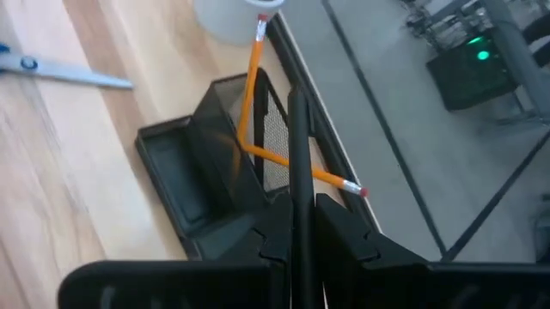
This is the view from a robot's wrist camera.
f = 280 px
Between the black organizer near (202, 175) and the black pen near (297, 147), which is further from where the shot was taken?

The black organizer

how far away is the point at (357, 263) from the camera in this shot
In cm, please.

6.0 cm

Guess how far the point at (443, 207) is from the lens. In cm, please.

190.4 cm

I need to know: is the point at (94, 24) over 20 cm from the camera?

Yes

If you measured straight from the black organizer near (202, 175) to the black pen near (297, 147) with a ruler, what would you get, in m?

0.192 m

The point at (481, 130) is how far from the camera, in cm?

253.5 cm

